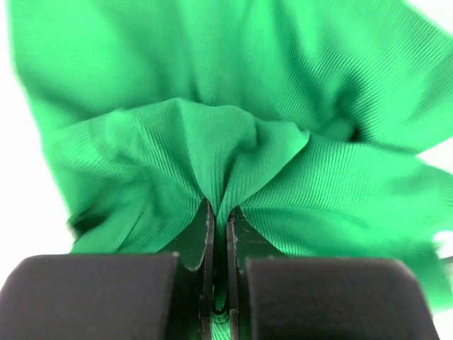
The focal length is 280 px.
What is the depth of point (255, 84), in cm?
16.1
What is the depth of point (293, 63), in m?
0.152
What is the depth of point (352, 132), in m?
0.155
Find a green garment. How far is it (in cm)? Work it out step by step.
Pixel: (291, 110)
Edge pixels: (45, 155), (414, 155)
Span in pixels = 414 - 45 = 369 px
Actual span ≈ 21.0 cm
Depth = focal length * actual span / span in pixels = 280 * 21.0 / 369 = 15.9 cm
